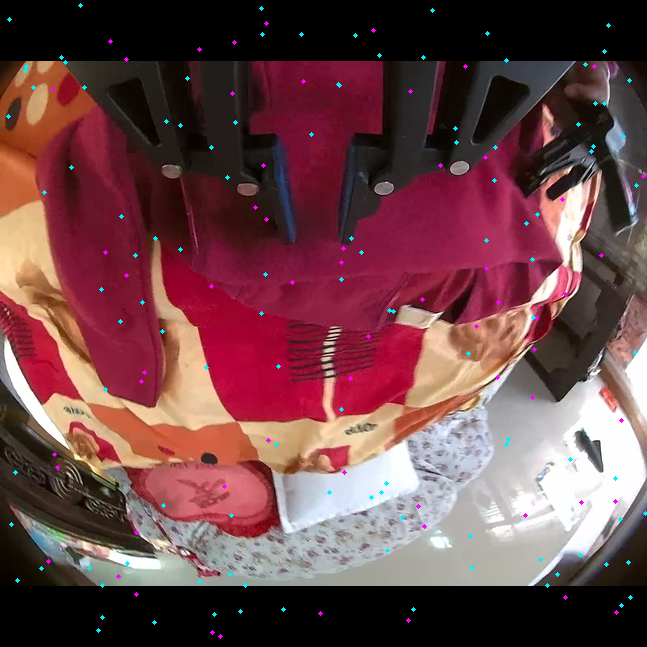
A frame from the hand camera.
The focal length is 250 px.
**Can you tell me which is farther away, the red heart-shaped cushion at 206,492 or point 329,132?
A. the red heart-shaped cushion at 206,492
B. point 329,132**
A

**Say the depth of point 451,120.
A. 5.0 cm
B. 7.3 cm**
A

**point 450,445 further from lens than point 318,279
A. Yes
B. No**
A

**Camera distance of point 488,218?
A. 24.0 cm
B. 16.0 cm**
B

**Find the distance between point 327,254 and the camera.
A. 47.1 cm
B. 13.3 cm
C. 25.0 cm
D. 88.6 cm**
B

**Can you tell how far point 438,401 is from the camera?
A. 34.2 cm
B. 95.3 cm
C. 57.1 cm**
A

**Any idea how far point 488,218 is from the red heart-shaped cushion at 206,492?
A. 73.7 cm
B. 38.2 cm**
A

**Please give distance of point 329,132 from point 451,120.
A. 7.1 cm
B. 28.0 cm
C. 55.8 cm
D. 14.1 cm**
A

